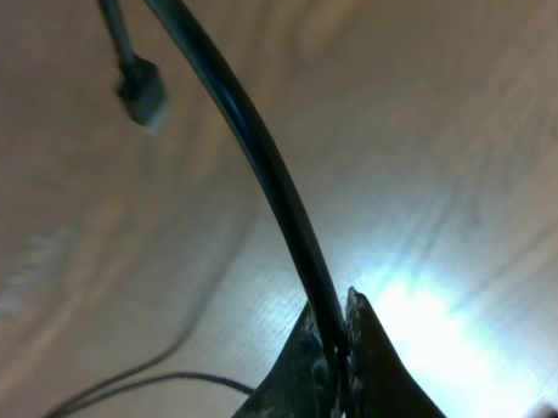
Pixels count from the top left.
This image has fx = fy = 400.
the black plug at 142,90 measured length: 4.3 cm
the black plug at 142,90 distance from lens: 24.4 cm
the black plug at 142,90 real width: 2.7 cm
